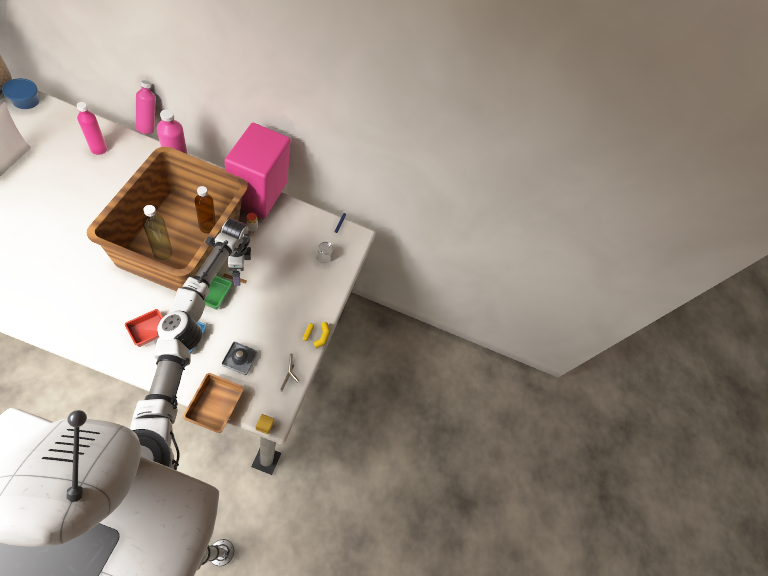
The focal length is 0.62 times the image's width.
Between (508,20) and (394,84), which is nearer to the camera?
(508,20)

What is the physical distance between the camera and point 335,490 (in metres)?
2.211

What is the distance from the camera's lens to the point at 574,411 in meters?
2.678

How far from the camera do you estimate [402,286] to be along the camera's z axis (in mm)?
2501

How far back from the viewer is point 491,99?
1486 millimetres

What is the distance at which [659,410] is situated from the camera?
110.46 inches

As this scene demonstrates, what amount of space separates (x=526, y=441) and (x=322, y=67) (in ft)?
6.649

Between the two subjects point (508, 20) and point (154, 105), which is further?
point (154, 105)

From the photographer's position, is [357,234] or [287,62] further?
[357,234]

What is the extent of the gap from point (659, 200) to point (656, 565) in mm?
1880

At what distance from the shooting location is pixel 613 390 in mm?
2799

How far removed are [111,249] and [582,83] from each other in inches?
58.11

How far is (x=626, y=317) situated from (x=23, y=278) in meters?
2.318

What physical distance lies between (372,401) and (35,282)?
150.3 cm

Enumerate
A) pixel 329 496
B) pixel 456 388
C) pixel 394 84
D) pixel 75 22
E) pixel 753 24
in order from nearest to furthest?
pixel 753 24
pixel 394 84
pixel 75 22
pixel 329 496
pixel 456 388

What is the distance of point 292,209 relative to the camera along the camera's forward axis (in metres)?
1.964

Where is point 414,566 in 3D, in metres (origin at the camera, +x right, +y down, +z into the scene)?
(0.134, 1.228, 2.138)

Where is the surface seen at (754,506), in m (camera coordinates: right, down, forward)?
(2.027, 1.195, 2.652)

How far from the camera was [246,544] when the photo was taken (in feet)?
6.674

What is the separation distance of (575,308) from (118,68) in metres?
2.142

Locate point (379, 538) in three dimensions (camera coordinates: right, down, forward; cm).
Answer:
(-2.0, 111.5, 215.9)

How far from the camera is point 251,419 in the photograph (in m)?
1.546

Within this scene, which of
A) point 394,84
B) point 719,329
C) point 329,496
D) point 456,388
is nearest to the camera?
point 394,84
